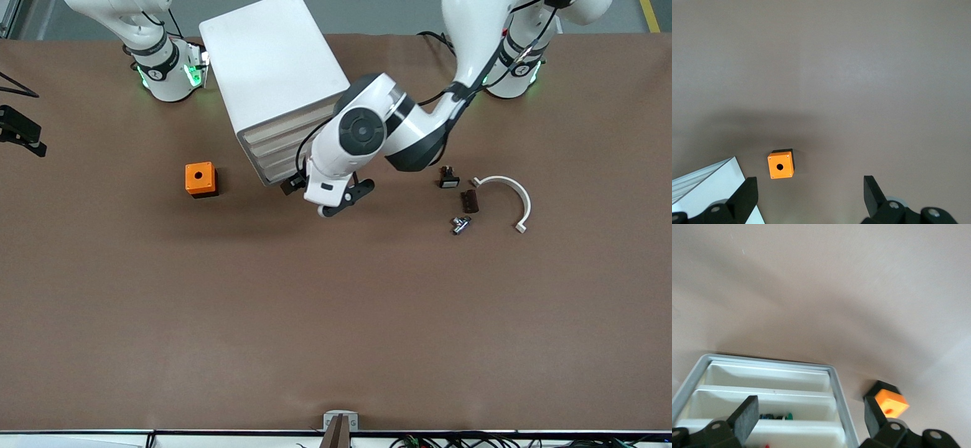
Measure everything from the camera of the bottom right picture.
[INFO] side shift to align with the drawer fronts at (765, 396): 10 cm to the left
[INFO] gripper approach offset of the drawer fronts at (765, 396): 17 cm
